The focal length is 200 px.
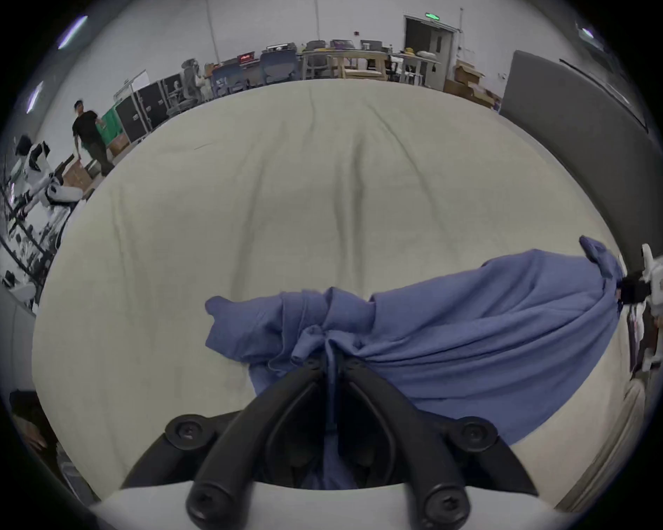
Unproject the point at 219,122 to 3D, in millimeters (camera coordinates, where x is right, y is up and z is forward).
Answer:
(-283, 363, 368)

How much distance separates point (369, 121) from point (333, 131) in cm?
8.4

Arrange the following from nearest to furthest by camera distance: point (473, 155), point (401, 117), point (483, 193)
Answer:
point (483, 193) → point (473, 155) → point (401, 117)

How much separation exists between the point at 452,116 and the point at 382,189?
0.47 metres

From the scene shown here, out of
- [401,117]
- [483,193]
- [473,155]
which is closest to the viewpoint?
[483,193]

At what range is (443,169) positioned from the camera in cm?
21.1

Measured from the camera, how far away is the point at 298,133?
267 mm

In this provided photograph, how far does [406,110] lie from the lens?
0.35m

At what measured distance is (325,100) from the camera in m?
0.39

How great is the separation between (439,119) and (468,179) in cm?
27.3

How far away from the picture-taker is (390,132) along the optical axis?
26.6 cm

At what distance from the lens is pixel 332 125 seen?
0.28 meters

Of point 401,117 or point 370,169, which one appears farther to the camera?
point 401,117

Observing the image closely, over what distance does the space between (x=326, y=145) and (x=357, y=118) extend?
0.439 feet

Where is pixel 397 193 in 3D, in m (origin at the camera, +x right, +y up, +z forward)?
(0.068, 0.074, 0.190)

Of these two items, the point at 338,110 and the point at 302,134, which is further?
the point at 338,110

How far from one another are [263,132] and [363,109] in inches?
8.60

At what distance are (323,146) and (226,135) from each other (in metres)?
0.22

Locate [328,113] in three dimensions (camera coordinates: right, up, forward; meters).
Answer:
(-0.006, 0.300, 0.321)

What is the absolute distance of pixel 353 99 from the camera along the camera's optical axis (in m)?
0.39

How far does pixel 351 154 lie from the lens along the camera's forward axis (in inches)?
8.80

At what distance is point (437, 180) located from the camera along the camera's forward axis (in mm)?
198

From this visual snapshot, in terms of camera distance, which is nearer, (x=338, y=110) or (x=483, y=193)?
(x=483, y=193)
